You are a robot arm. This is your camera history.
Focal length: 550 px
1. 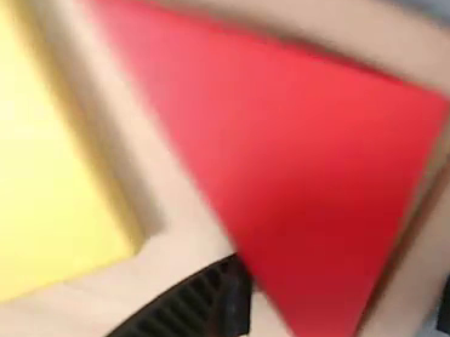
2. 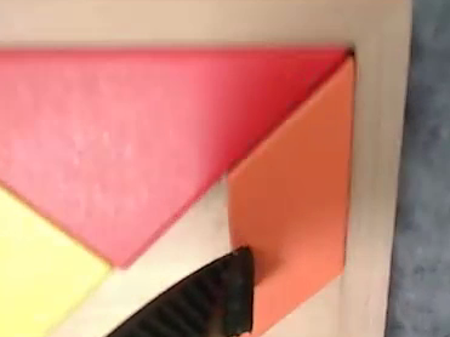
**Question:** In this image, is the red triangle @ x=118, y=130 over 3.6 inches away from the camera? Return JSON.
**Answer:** {"result": true}

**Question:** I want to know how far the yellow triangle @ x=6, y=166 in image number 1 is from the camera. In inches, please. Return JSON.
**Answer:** {"result_in": 4.4}

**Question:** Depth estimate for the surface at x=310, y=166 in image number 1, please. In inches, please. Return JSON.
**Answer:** {"result_in": 4.2}

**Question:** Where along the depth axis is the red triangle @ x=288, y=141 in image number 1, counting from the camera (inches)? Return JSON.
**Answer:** {"result_in": 4.1}

